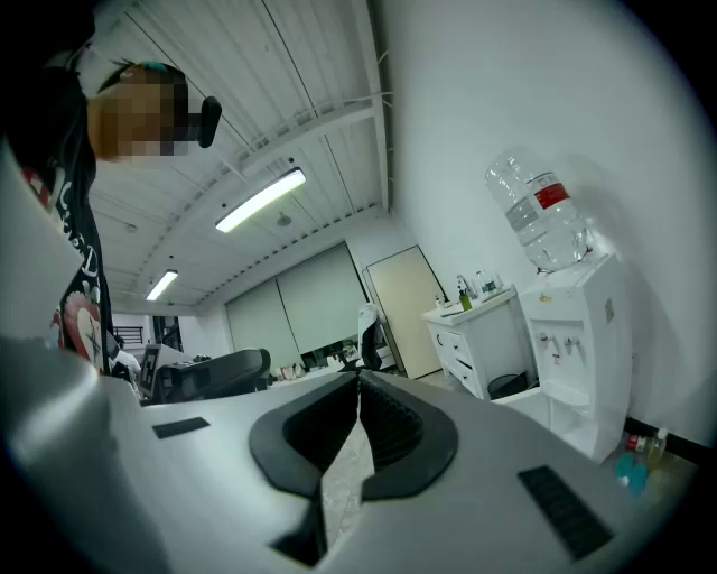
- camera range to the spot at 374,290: 2.65 meters
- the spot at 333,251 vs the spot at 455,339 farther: the spot at 333,251
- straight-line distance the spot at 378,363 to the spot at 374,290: 1.09 meters
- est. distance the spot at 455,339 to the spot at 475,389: 0.41 meters
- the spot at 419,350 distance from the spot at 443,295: 0.85 meters
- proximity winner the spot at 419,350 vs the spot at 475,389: the spot at 475,389
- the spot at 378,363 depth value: 2.18 meters
